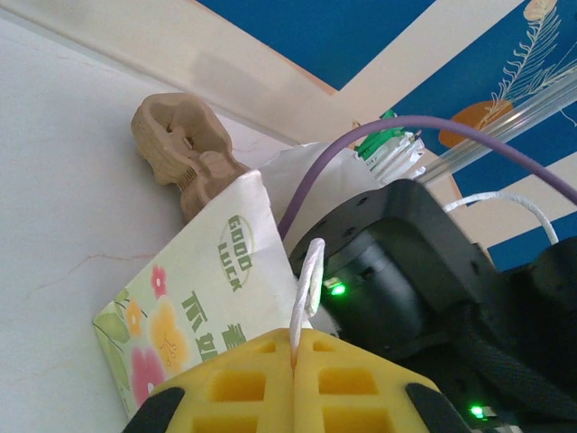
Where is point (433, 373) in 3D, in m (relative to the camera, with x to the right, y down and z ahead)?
(0.065, 0.070, 0.158)

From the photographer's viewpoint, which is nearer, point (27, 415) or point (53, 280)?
point (27, 415)

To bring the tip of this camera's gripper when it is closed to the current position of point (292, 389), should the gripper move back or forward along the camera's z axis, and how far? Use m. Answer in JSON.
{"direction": "back", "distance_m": 0.031}

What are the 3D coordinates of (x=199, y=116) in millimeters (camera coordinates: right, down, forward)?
(-116, -129, 460)

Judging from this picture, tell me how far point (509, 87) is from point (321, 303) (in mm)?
774

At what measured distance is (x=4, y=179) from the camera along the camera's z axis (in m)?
0.340

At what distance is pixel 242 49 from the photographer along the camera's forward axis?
0.556 m

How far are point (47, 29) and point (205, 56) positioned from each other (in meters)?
0.209

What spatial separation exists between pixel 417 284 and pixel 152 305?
0.473ft

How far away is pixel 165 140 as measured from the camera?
1.282 ft

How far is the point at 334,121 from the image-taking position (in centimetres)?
73.0

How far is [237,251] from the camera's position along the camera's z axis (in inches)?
5.14

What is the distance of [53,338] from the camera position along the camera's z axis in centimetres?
30.4

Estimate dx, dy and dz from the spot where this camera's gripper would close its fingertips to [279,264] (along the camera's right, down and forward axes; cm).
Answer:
(-0.5, -1.8, 2.9)

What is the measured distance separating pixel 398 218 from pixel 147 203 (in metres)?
0.366

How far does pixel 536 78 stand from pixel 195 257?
835mm

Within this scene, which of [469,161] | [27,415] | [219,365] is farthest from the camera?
[469,161]

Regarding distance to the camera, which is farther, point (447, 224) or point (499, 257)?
point (499, 257)

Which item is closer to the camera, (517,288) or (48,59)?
(517,288)

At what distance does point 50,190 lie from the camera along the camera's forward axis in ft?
1.191

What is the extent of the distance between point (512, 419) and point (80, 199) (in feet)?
1.332

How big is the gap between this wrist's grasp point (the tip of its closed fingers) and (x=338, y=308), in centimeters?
6.3

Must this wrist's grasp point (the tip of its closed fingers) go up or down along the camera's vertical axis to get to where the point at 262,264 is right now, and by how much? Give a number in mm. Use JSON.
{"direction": "up", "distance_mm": 18}

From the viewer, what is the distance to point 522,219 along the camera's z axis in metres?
0.757

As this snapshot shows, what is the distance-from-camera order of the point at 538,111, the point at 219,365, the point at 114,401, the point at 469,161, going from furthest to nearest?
the point at 469,161 → the point at 538,111 → the point at 114,401 → the point at 219,365

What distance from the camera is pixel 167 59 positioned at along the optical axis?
1.804ft

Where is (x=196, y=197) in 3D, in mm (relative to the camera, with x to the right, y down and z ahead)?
(-103, -21, 395)
